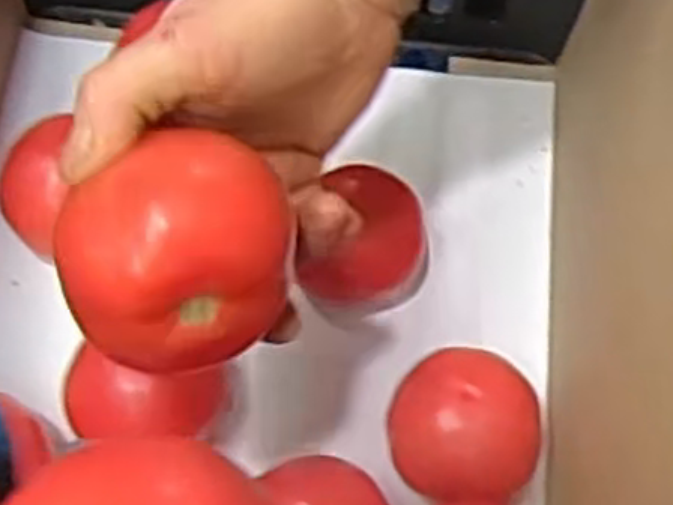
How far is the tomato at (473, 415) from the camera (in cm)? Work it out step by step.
Endpoints: (386, 425), (541, 425)
Real span: about 6.8 cm
Apparent span = 541 - 386 = 155 px
Focal length: about 1130 px
Depth = focal length * real span / apparent span = 1130 * 6.8 / 155 = 49.6 cm
